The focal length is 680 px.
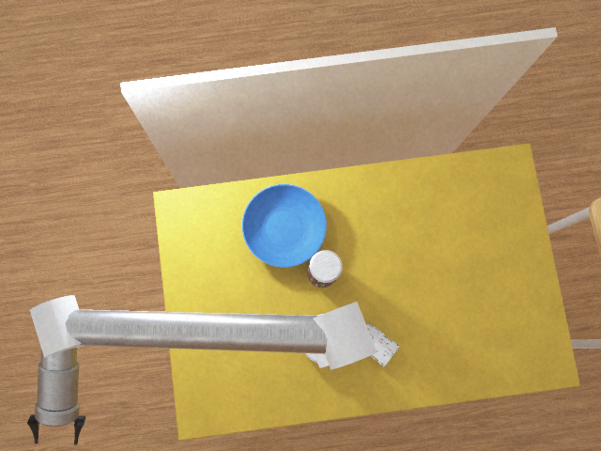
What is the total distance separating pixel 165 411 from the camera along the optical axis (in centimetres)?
224.0

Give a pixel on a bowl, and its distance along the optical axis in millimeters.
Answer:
(284, 225), 1490 millimeters

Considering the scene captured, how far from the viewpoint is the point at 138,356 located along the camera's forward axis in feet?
7.44

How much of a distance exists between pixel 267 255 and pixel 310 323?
383 mm

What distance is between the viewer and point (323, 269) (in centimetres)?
135.7

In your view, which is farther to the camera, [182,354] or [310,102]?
[310,102]

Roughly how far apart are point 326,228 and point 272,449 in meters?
1.05

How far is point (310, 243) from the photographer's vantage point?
147.4 cm

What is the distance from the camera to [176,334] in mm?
1124

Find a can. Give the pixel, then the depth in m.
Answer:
[324, 269], 1.357 m

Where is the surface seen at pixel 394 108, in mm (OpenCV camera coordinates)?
(230, -285, 1665)

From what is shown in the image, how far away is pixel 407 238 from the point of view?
1499mm

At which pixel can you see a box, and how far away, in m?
(381,346), 1.434 m

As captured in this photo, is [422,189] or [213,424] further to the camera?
[422,189]

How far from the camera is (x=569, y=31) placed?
2.53m

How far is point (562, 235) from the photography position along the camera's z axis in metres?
2.39

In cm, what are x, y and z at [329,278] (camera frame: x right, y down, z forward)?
(5.7, 10.6, 135.4)

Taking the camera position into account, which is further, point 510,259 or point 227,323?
point 510,259

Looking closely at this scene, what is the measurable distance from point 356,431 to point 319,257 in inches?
43.01

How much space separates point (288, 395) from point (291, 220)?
1.229ft
